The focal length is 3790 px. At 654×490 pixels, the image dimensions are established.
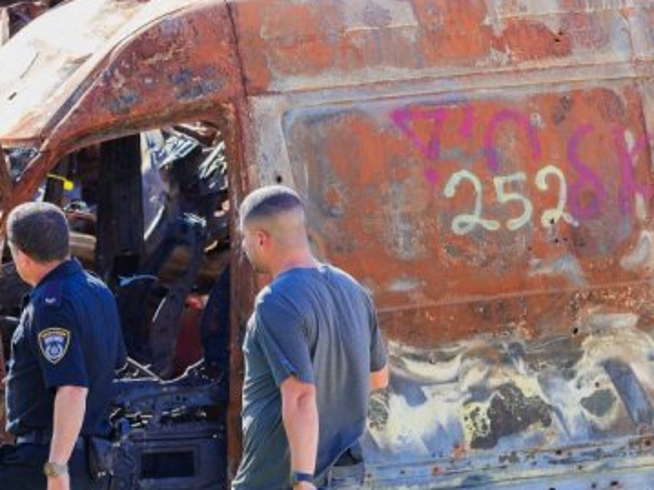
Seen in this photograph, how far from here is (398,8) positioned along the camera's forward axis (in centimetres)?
1552

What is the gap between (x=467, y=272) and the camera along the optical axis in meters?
15.5

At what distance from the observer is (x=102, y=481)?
12.5 m

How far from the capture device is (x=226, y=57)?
1507 cm

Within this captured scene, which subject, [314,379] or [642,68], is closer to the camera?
[314,379]

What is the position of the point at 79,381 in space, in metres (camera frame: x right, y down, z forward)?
(-0.79, 0.44, 12.11)

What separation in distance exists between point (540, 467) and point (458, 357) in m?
0.64

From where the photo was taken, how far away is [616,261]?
15818mm

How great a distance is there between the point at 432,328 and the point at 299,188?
32.2 inches

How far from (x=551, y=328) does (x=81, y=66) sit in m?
2.26

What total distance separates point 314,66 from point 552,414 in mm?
1791

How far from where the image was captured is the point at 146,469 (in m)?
15.2

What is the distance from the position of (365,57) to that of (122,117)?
1129 millimetres

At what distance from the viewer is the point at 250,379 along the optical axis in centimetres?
1146

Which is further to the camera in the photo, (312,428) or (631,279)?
(631,279)

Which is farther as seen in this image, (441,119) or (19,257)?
(441,119)

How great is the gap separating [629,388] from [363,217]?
1.46 m

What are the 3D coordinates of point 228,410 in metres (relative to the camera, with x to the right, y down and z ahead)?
(-0.39, 0.66, 15.00)

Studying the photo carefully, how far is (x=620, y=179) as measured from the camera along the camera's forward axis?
15.9 m

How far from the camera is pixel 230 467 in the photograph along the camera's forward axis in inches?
591

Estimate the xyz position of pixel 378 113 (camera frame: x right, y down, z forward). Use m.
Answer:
(0.21, -0.53, 15.32)
